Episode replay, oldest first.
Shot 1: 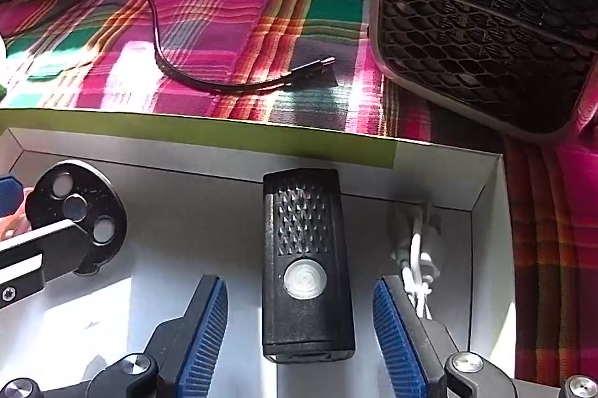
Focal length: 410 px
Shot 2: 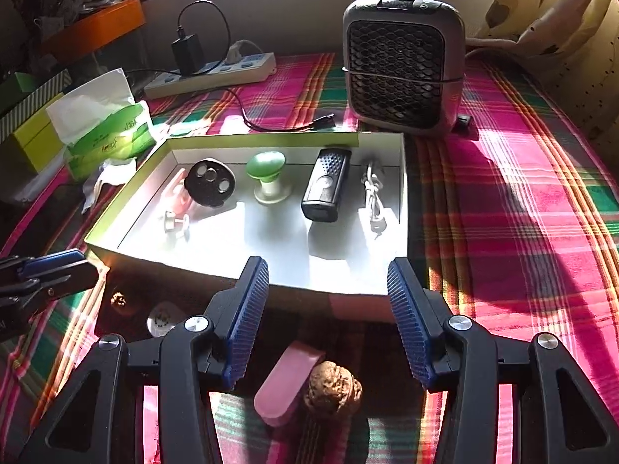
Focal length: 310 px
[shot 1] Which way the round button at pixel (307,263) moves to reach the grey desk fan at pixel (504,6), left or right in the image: right.
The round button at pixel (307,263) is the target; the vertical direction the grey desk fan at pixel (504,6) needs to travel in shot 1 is down.
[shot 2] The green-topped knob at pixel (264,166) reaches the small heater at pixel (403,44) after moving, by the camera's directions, 11.5 centimeters right, 10.6 centimeters up and 0.2 centimeters back.
